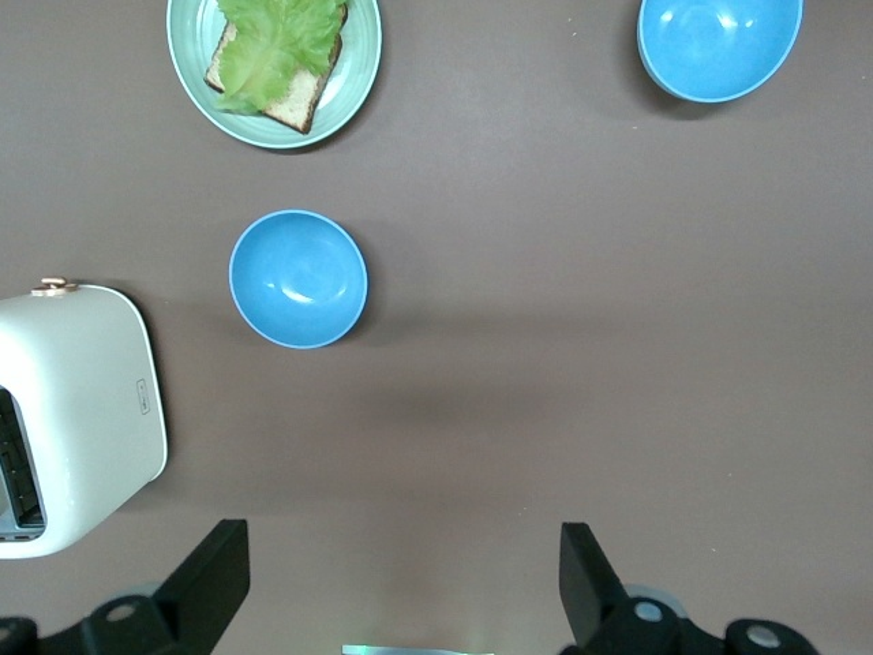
Which way, right or left, should a helper shove the white toaster, as seen by the camera, so the gap between it and the gripper shrinks?
Answer:
right
Assuming x increases rightward, does the white toaster have a smaller x-coordinate than the image's centre pixel?
Answer:
yes
Taking x to grow rightward, would the offset dx = x_object - x_centre for the blue bowl located at (298, 269) be positive or negative?
Answer:
negative
